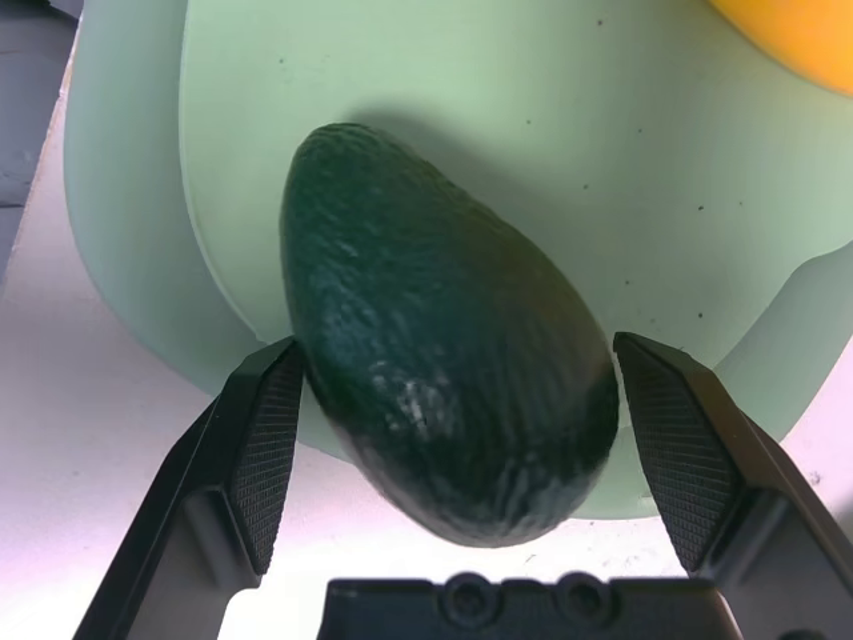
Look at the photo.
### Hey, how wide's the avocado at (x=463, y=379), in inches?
~2.2 inches

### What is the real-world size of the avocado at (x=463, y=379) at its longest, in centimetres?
~8.9 centimetres

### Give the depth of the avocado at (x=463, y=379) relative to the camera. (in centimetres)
~9.1 centimetres

